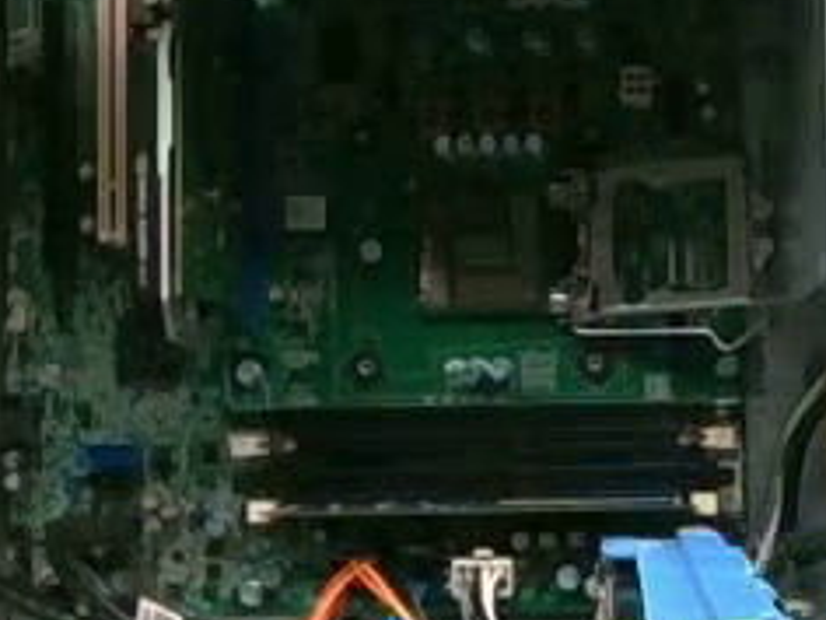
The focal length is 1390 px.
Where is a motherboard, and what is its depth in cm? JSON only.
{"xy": [390, 250], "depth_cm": 46.0}
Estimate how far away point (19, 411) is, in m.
0.454
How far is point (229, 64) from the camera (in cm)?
43.4
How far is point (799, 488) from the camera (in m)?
0.456
